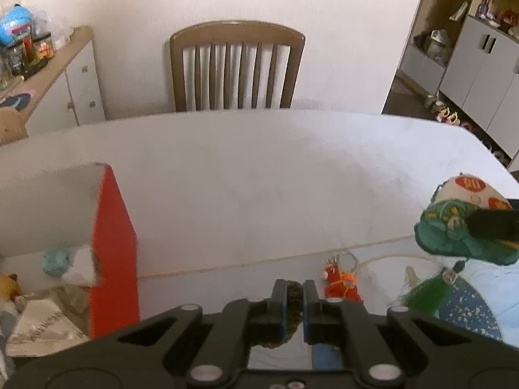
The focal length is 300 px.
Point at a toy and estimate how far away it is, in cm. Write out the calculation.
Pixel: (342, 283)
Edges: (326, 286), (356, 277)
Span in the image = √((356 − 326)² + (286 − 277)²) = 31 px
True span ≈ 3.4 cm
Depth = focal length × true span ÷ span in the image = 300 × 3.4 ÷ 31 = 32.9 cm
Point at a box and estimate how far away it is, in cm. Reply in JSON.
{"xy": [72, 207], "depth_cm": 24.4}
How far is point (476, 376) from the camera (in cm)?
5.2
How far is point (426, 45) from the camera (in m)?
2.416
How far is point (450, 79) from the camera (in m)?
2.230
